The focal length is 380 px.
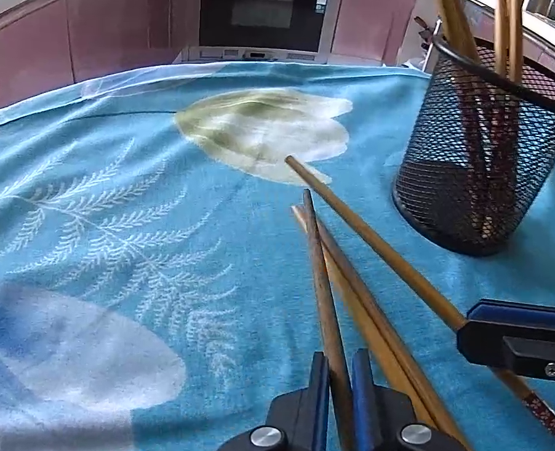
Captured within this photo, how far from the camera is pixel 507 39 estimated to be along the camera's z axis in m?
0.172

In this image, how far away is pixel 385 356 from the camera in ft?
0.454

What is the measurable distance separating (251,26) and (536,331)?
243.3 centimetres

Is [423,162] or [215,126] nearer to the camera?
[423,162]

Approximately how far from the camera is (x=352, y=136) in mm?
261

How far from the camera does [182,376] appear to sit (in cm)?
13.2

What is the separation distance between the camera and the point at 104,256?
170mm

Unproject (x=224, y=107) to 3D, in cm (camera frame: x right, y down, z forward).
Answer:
(-4.2, -8.9, 27.5)

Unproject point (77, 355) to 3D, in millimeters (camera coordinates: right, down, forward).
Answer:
(-84, 50, 133)

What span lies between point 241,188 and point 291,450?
157mm

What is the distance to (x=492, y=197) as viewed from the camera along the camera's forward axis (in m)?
0.165

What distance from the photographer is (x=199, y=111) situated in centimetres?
26.9

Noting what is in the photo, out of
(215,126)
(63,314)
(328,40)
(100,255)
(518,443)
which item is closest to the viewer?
(518,443)

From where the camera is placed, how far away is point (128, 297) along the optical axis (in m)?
0.156

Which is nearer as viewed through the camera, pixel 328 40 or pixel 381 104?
pixel 381 104

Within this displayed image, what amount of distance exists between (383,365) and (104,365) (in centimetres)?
11.1

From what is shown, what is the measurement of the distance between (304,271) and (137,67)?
5.394 feet
